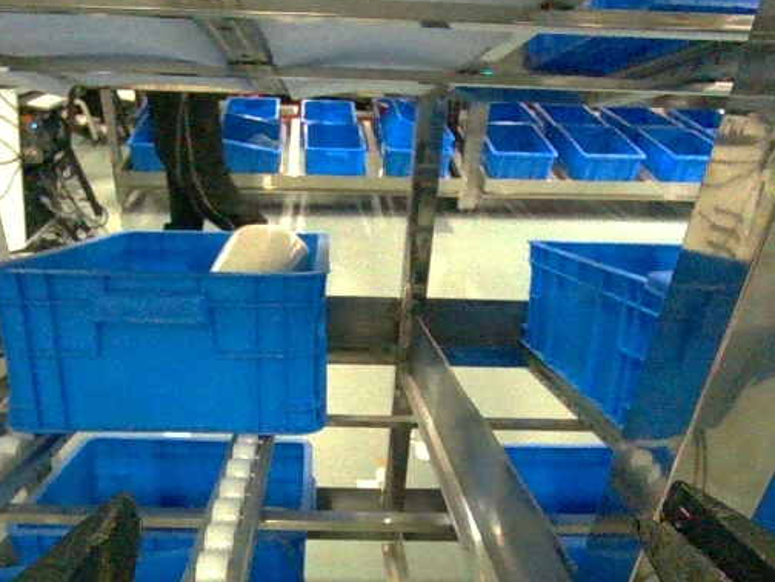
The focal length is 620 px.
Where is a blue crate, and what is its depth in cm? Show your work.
Pixel: (125, 337)
Opposite edges: (1, 331), (324, 333)
Span in the image = √((324 − 1)² + (333 − 331)²) = 323 px
Real span ≈ 30.9 cm
Distance = focal length × real span / span in the image = 620 × 30.9 / 323 = 59.3 cm
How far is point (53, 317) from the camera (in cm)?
57.9
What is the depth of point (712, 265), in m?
0.20
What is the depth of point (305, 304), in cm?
57.9
